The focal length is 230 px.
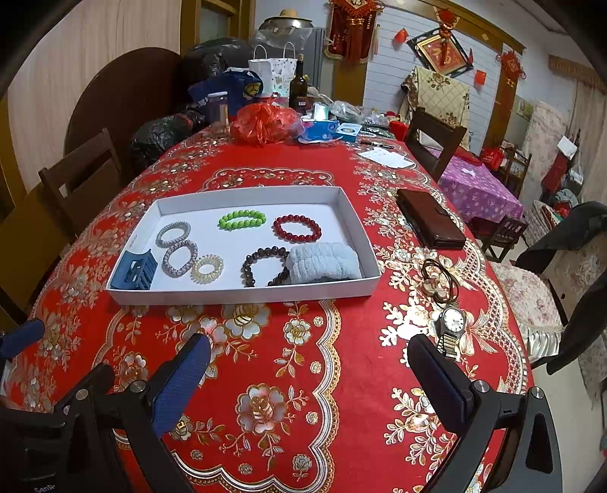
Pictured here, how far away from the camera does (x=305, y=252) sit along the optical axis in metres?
0.250

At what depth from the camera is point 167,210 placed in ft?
1.202

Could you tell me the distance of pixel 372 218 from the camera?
15.17 inches

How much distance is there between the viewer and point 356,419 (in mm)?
176

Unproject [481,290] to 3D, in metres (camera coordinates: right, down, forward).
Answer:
(0.270, 0.032, 0.284)

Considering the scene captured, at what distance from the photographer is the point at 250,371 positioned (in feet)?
0.672

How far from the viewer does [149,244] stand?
12.45 inches

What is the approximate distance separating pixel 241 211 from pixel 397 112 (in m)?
2.806

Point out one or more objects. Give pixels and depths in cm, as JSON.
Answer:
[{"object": "bottle", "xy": [298, 89], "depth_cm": 75.4}, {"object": "charm", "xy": [439, 280], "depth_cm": 29.2}, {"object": "pale blue scrunchie", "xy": [323, 267], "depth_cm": 23.8}, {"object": "metal watch", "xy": [453, 329], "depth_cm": 22.8}]

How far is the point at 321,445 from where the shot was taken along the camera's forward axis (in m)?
0.160

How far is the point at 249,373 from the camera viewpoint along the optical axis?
0.203m

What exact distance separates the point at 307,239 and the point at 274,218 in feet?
0.251

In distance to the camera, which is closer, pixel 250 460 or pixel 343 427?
pixel 250 460

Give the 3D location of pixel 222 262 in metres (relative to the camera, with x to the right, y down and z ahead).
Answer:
(-0.108, -0.010, 0.292)

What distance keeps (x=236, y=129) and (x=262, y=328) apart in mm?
679

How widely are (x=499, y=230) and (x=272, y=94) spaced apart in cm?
151.0

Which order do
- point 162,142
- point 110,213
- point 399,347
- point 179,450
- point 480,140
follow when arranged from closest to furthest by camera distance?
point 179,450
point 399,347
point 110,213
point 162,142
point 480,140

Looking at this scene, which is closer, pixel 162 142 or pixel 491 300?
pixel 491 300
